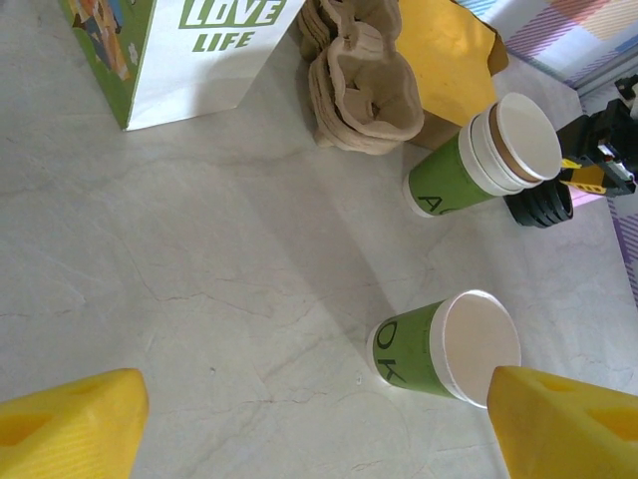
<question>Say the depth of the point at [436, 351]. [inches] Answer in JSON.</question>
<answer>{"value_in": 11.1}</answer>
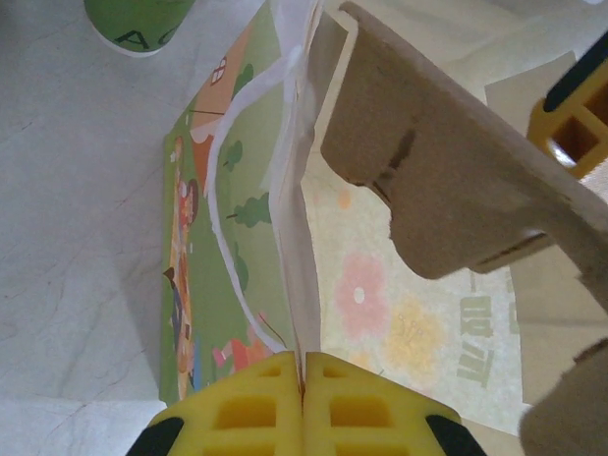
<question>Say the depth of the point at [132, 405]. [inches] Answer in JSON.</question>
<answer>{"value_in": 11.0}</answer>
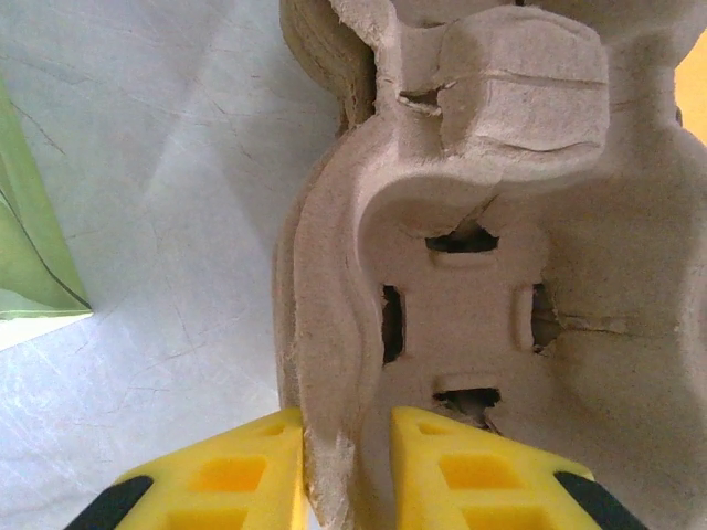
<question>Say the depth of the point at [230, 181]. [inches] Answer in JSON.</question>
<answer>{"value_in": 6.1}</answer>
